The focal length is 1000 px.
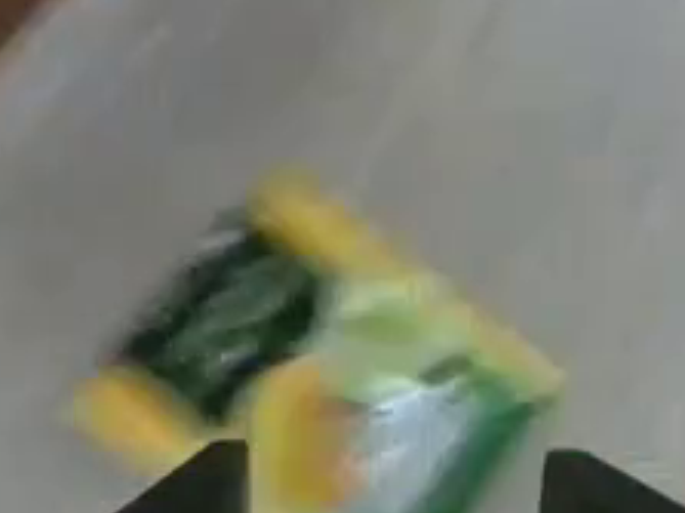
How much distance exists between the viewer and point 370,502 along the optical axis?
19.5 centimetres

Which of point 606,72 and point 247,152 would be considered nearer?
point 247,152

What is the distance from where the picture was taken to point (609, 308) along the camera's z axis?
0.222 m

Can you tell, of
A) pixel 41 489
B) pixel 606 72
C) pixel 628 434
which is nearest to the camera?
pixel 41 489

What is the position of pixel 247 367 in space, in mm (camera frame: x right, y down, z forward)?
(-19, 22, 198)

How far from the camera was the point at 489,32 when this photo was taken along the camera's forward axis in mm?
237

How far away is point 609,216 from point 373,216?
5.6 centimetres

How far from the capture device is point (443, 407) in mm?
204

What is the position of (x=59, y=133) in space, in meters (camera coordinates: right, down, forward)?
(-0.059, -0.025, 0.208)

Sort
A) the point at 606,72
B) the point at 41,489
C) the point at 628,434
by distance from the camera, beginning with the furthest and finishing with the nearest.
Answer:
the point at 606,72 > the point at 628,434 > the point at 41,489

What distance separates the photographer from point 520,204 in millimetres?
225

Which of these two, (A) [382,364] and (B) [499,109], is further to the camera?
(B) [499,109]

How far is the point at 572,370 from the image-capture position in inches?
8.49

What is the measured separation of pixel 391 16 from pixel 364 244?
56 mm

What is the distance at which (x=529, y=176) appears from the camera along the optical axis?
22.8cm

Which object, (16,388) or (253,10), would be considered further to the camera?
(253,10)

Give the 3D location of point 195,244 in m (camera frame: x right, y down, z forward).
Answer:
(-0.030, -0.002, 0.206)

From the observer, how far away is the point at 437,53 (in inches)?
9.15

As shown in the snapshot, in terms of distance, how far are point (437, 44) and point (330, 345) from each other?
0.077m

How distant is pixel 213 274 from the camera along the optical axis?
0.669 ft

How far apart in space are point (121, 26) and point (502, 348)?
10.8 centimetres

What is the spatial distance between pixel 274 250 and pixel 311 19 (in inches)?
2.22
